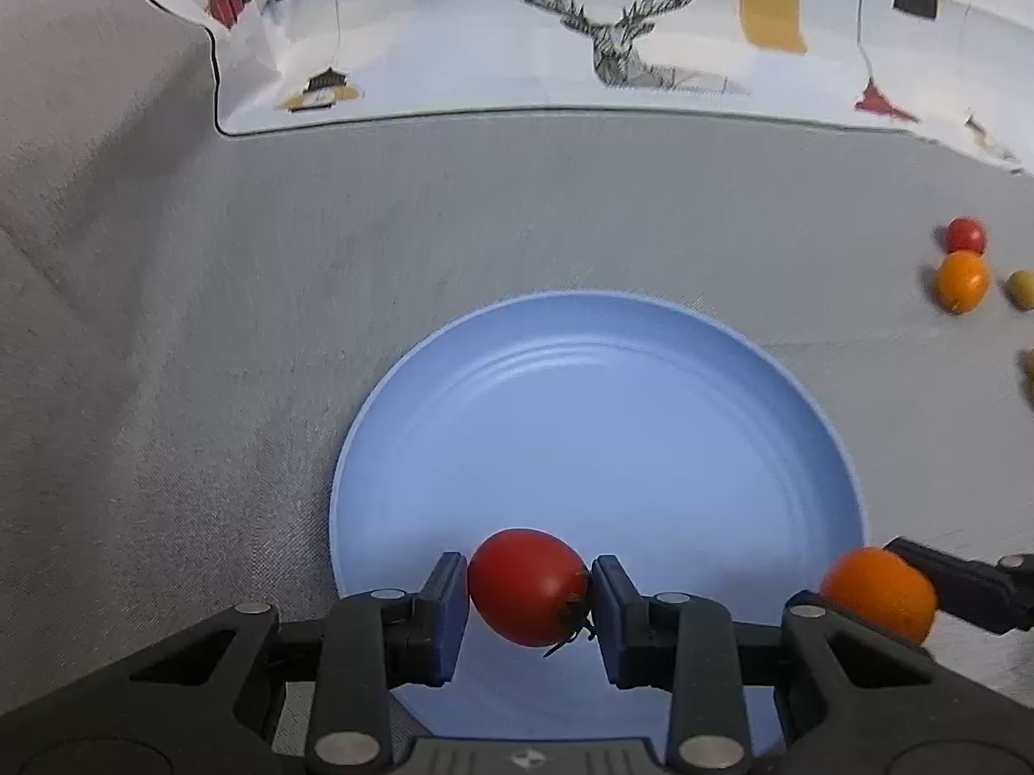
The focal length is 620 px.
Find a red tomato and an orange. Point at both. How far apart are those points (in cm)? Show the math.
Red tomato: pixel (526, 586), depth ≈ 13.6 cm
Orange: pixel (876, 590), depth ≈ 14.9 cm
Offset across the image ≈ 9.8 cm
Depth offset = 14.9 - 13.6 = 1.3 cm
Total distance = sqrt(offset across the image^2 + depth offset^2) = sqrt(9.8^2 + 1.3^2) = 9.9 cm
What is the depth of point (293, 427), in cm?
24.2
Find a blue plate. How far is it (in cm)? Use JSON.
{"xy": [599, 412], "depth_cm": 24.7}
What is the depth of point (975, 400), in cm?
27.6
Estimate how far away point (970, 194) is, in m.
0.384
